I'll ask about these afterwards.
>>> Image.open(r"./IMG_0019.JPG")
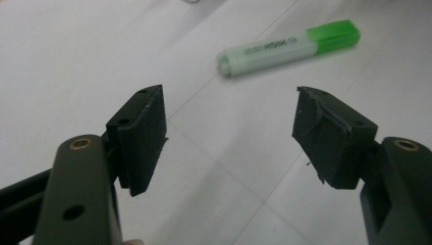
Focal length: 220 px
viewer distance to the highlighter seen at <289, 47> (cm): 18
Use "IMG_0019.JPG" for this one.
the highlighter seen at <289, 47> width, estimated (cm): 2
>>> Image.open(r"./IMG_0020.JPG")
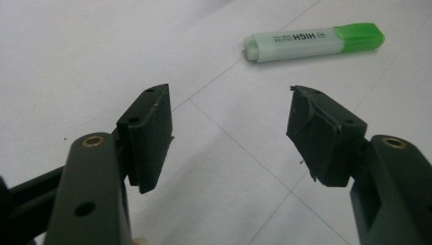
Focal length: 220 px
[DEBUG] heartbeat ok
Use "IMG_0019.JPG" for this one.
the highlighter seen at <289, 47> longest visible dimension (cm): 12
